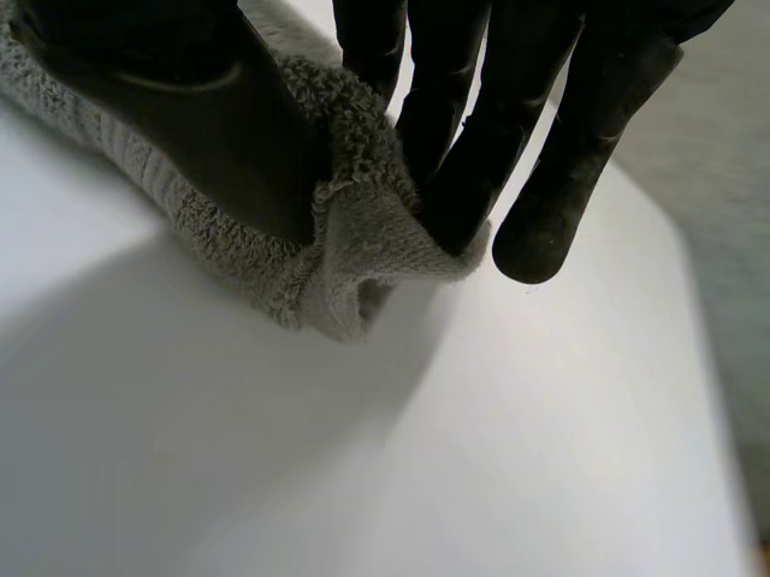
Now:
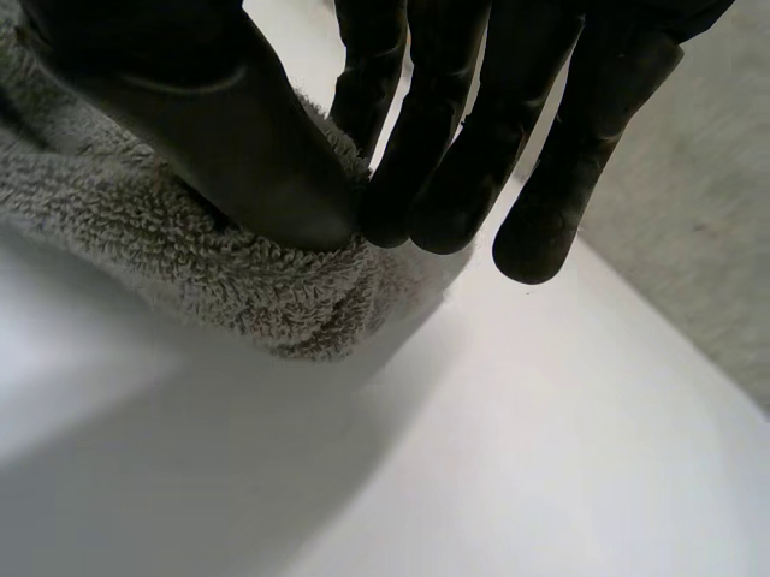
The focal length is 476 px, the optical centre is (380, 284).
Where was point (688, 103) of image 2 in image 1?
out of view
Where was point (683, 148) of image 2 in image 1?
out of view
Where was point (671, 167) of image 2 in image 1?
out of view
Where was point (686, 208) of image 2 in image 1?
out of view
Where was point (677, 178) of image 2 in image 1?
out of view
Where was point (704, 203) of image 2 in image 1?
out of view
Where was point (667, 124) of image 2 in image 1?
out of view
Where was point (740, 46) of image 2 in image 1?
out of view
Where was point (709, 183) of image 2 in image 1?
out of view
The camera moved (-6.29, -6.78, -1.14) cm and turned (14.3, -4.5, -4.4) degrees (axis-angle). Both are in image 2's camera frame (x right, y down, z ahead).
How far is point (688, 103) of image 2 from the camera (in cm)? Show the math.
In image 1: out of view, so can't triangulate
Depth by eye ≈ 54.3 cm
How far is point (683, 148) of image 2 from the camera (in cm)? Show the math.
In image 1: out of view, so can't triangulate
Depth by eye ≈ 55.7 cm
